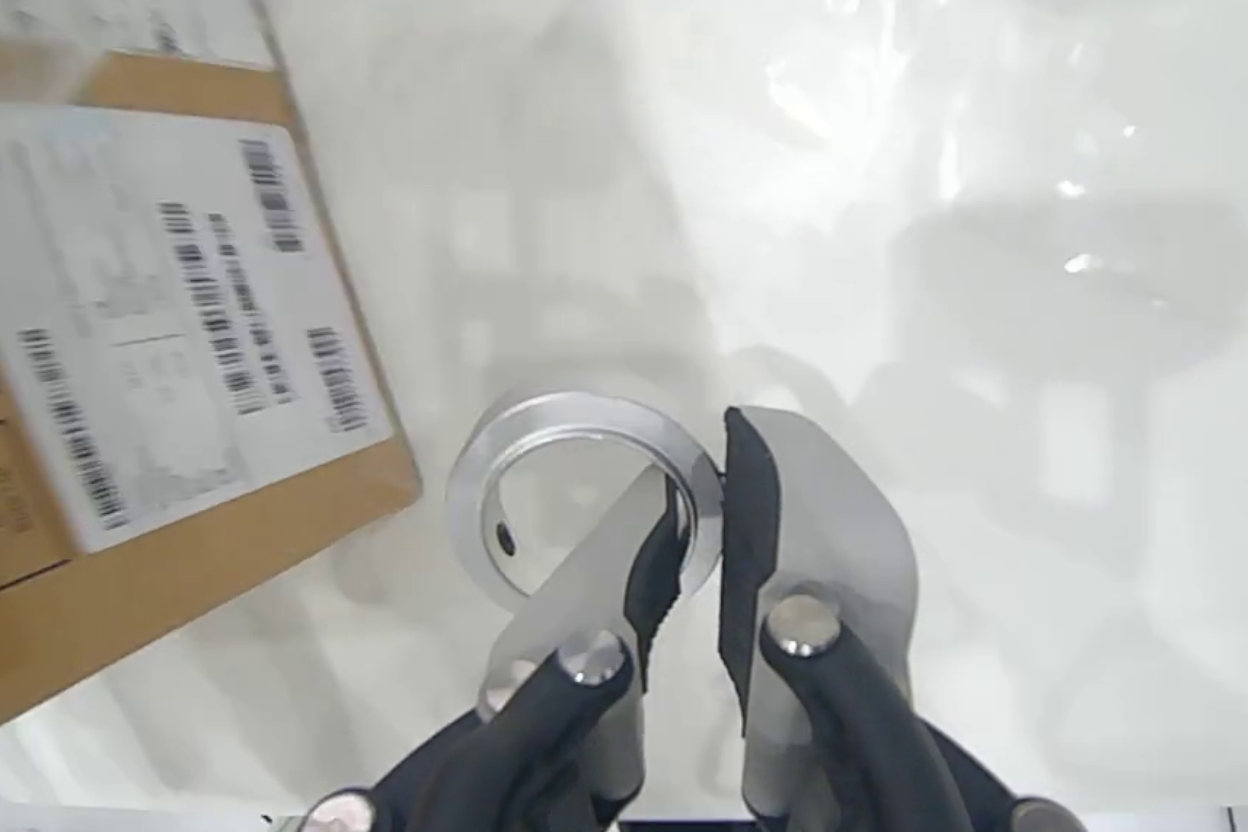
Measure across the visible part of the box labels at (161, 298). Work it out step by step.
True size ≈ 10.0 cm
Endpoints: (88, 105), (237, 495)
Size in pixels = √((237 - 88)² + (495 - 105)²) = 417 px
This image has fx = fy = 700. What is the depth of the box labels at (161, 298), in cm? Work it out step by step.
Distance from the camera = focal length · true size / size in pixels = 700 · 10.0 / 417 = 16.8 cm
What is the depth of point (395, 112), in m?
0.204
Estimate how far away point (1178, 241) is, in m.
0.143
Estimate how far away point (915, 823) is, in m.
0.066
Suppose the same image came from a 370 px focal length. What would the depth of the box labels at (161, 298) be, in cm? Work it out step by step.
Distance from the camera = focal length · true size / size in pixels = 370 · 10.0 / 417 = 8.9 cm
